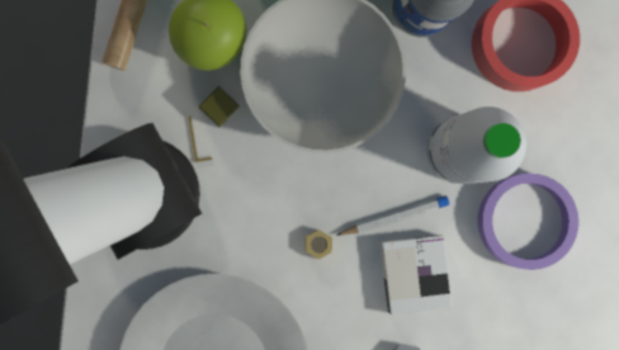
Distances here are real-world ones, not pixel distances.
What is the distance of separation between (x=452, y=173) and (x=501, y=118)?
8.9 cm

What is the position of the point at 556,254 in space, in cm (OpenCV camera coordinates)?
(24.2, 7.8, 117.7)

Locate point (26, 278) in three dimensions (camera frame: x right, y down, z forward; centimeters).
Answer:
(-15.2, 5.6, 62.6)

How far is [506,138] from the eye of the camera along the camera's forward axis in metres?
1.020

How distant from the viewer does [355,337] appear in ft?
3.880

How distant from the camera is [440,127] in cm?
115.6

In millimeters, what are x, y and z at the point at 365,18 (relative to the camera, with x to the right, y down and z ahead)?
(55, -154, 1161)

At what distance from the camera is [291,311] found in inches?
46.38

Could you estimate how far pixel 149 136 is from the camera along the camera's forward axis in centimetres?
99.6

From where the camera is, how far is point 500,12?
1.155 meters

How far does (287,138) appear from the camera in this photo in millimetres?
1144

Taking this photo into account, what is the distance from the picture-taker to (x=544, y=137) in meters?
1.205

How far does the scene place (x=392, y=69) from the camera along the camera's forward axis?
116.2cm
